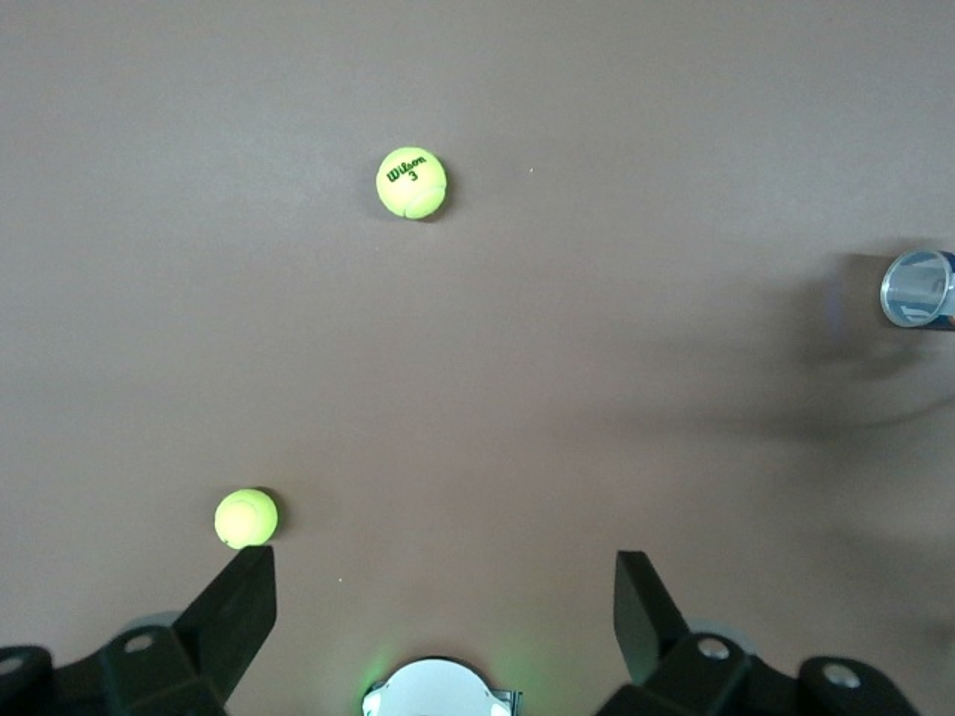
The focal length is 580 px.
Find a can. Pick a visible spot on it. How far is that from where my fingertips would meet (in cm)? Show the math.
Where the fingertips would meet: at (445, 583), depth ~ 16.4 cm
Can: at (919, 276), depth ~ 58.6 cm
Ahead = object depth - fingertip depth = 58.6 - 16.4 = 42.2 cm
Right of the fingertips ~ 45.8 cm
Down from the fingertips ~ -15.2 cm
Distance = sqrt(ahead**2 + right**2 + down**2) = sqrt(42.2**2 + 45.8**2 + (-15.2)**2) = 64.1 cm
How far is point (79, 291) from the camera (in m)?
0.644
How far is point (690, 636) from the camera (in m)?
0.115
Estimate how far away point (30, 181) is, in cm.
62.0
